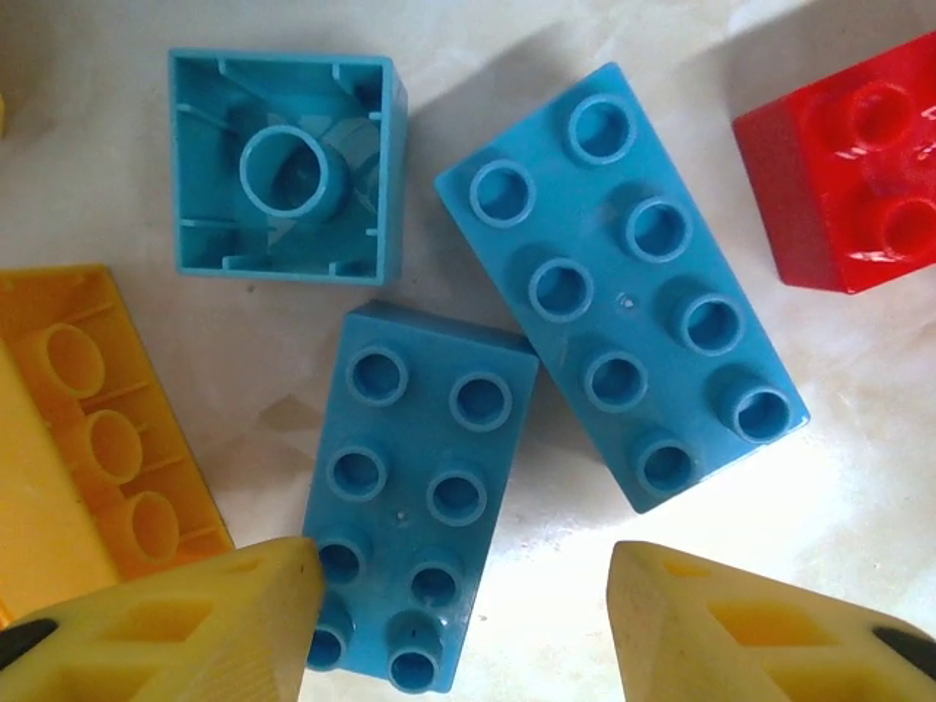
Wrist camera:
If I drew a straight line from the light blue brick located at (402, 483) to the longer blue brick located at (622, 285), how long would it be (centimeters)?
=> approx 4.6 cm
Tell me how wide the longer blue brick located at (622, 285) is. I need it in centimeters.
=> Best guess: 3.1 cm.
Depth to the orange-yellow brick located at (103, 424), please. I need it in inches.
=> The depth is 3.8 in.
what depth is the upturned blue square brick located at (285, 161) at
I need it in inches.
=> 3.7 in or so.
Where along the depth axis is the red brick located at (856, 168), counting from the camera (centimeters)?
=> It's about 8.3 cm away.
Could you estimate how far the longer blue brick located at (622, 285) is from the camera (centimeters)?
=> It's 8.6 cm away.
